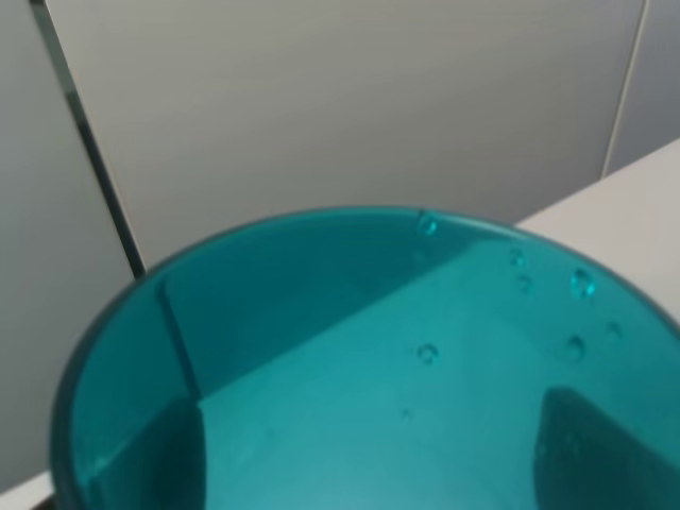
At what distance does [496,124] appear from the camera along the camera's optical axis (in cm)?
44.7

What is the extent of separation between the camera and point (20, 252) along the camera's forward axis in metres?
0.328

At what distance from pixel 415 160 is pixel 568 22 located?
0.439 feet

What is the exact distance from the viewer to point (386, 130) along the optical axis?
0.405 metres

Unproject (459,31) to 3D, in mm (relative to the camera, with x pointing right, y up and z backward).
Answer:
(73, 133, -391)

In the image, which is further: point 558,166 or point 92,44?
point 558,166

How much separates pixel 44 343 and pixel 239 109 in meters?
0.171

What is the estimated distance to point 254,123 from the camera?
35.6 centimetres

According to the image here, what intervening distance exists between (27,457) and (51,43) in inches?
9.94

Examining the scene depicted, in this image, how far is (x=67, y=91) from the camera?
29.6 cm

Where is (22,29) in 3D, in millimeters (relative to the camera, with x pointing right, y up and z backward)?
(-131, 93, -272)

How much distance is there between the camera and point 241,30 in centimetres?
32.2

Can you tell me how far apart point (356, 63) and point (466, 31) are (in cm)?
7.7

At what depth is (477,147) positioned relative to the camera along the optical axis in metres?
0.452

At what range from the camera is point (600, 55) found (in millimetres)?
454

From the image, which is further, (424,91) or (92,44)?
(424,91)

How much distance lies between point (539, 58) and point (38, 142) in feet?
1.021

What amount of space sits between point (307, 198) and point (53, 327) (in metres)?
0.165

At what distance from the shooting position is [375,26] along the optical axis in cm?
36.0

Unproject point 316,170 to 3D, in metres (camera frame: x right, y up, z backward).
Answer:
(-0.014, 0.050, -0.397)
